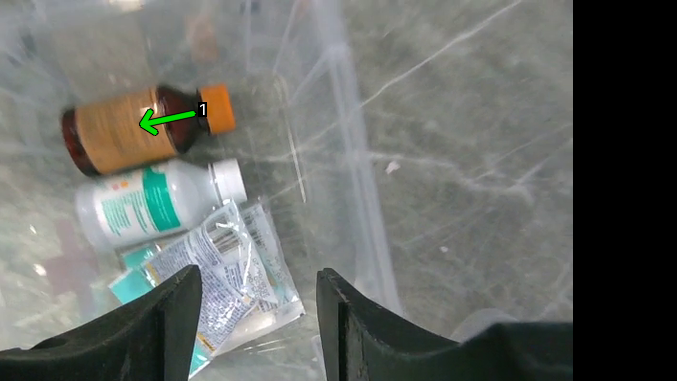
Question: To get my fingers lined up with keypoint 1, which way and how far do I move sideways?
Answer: left: 7.4 centimeters

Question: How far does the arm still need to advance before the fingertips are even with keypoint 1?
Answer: 10.2 centimeters

